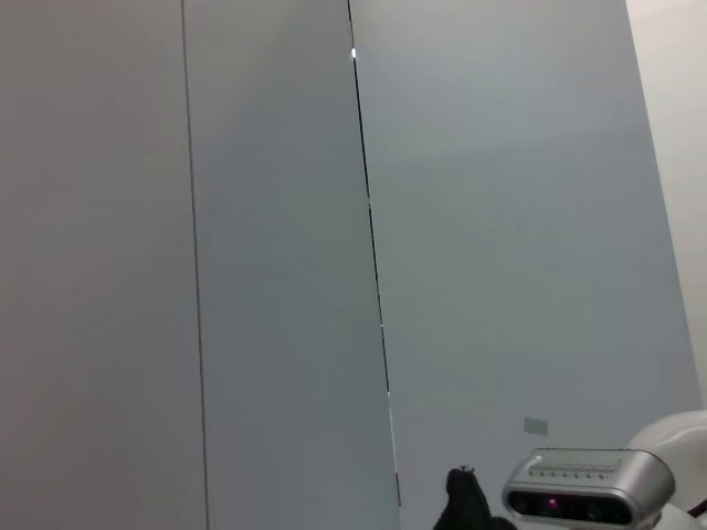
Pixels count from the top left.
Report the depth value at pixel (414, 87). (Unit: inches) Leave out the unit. 40.5
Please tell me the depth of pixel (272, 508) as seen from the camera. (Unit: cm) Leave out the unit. 68.7
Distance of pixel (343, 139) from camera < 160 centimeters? Yes
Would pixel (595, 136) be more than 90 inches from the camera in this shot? No
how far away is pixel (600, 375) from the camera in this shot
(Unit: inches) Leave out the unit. 34.5
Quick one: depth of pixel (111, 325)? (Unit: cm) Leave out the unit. 52.6
